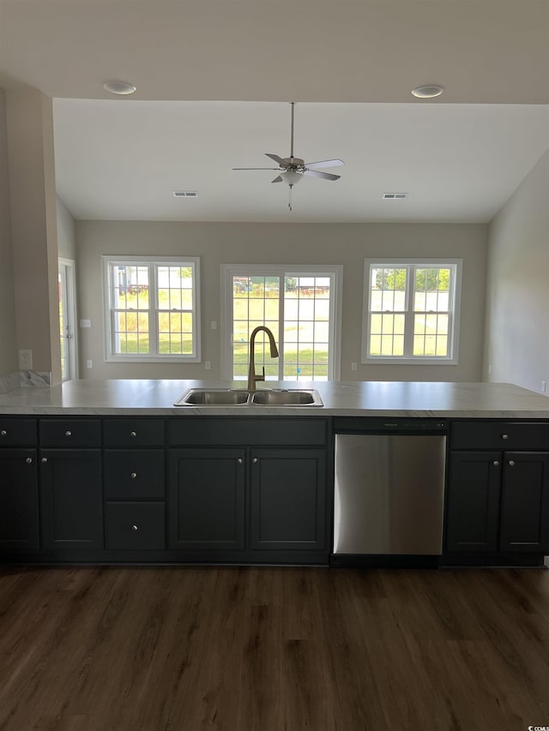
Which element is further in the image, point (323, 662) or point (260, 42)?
point (260, 42)

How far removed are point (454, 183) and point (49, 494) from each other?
5983 millimetres

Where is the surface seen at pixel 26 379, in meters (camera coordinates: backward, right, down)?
(-3.35, -1.61, 0.09)

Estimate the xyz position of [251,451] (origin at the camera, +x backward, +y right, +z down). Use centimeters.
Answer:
(-274, -12, 46)

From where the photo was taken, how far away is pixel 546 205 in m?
5.97

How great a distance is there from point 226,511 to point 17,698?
3.95ft

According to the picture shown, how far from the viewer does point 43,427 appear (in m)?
2.72

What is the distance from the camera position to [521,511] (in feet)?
9.11

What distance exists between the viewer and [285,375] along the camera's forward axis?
7.95 meters

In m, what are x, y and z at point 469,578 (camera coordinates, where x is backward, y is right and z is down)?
(-2.74, 1.04, 1.13)

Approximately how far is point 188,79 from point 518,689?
327 cm

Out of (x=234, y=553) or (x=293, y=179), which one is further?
(x=293, y=179)

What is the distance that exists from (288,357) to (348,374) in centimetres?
95

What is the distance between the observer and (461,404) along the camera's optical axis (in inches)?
113

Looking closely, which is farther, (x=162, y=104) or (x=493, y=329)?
(x=493, y=329)

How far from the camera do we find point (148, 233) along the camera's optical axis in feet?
25.0

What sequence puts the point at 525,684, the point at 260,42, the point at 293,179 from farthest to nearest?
the point at 293,179 > the point at 260,42 > the point at 525,684

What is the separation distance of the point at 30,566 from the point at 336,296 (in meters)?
5.83

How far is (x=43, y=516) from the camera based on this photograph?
277 cm

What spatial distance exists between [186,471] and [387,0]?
2.38 metres

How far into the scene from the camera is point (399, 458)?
8.93 ft

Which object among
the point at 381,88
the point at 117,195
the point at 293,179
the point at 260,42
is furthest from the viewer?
the point at 117,195

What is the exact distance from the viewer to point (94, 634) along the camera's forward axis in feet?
7.32
